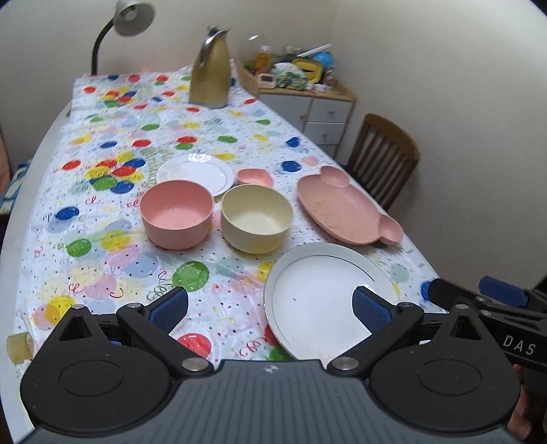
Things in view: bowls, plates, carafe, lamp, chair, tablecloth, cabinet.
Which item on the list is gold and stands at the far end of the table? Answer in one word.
Carafe
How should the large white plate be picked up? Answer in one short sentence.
Grip it gently by the rim and keep it level while lifting.
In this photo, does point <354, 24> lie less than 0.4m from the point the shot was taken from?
no
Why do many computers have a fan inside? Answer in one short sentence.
The fan moves air to keep the parts from overheating.
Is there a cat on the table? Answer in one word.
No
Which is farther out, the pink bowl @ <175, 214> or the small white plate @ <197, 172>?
The farther one is the small white plate.
